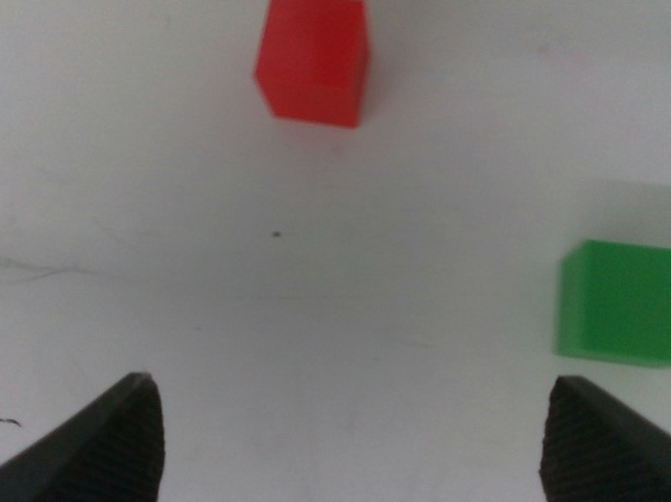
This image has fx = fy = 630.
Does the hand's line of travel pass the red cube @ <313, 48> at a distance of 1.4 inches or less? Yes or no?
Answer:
no
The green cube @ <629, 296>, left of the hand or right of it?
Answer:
right
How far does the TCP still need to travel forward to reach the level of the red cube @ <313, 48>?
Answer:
23.1 centimetres
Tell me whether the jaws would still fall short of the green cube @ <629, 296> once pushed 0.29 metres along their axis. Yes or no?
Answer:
no
